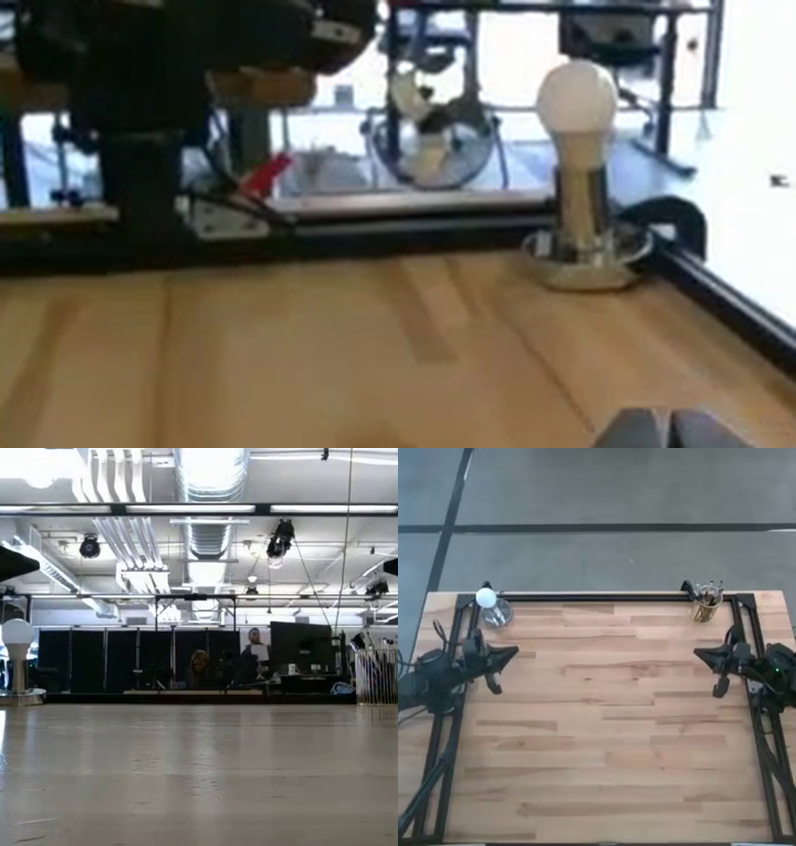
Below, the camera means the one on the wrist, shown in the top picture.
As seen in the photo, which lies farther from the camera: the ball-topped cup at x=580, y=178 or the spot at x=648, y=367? ball-topped cup at x=580, y=178
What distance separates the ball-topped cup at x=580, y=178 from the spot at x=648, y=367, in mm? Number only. 180
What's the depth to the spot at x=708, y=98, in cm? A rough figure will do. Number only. 494
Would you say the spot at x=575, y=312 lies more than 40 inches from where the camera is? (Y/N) N
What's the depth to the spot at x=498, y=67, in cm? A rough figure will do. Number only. 469
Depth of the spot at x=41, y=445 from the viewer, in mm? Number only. 504
